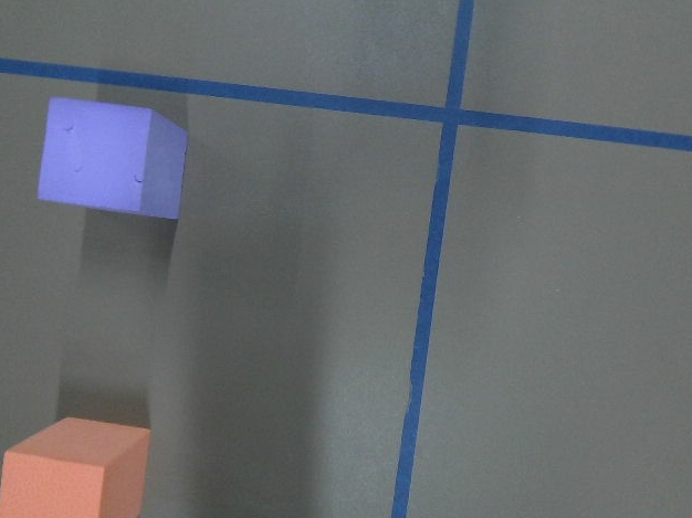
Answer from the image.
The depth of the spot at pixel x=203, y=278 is 35 cm.
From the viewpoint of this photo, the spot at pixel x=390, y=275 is 35 cm away.
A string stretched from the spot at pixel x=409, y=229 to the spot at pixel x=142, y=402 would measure 22 cm.
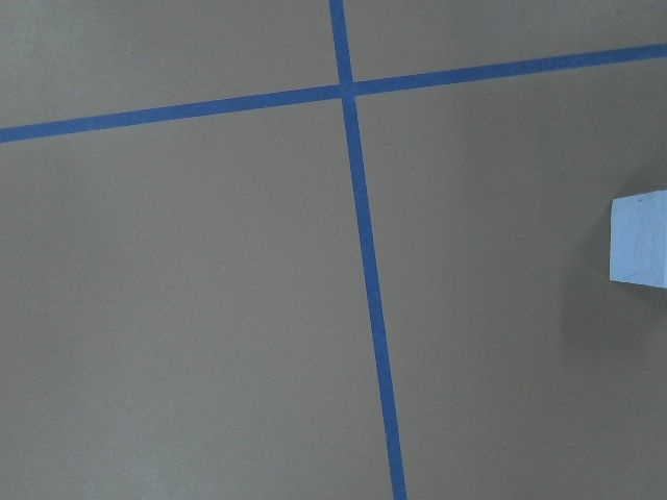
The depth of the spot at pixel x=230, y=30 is 36 cm.
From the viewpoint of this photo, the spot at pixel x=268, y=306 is 36 cm away.
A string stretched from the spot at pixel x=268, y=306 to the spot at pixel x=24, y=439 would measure 21 cm.
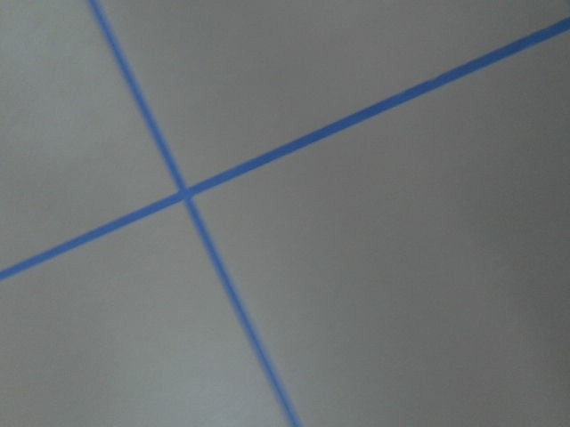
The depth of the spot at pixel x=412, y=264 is 41 cm.
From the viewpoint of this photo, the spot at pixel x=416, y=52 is 38 cm away.
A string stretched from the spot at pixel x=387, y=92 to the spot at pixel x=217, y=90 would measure 17 cm.
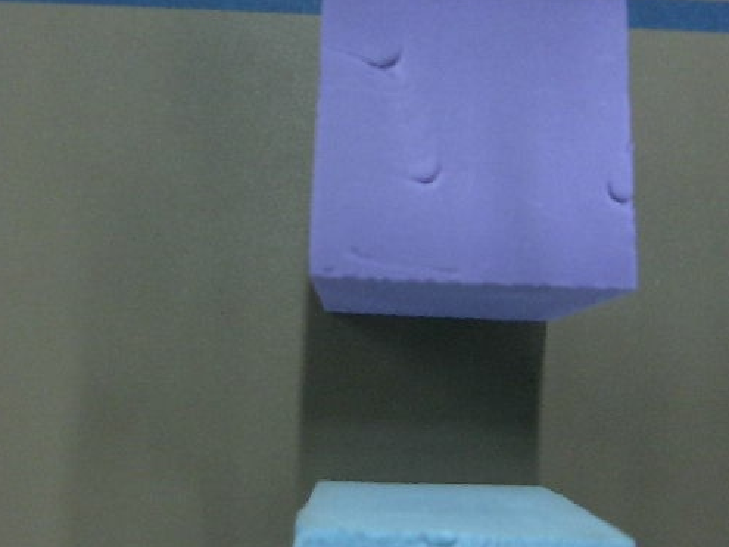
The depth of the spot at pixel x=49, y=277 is 20 cm.
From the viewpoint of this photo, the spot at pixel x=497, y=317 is 19 cm away.
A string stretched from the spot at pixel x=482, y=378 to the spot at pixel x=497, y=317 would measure 2 cm.
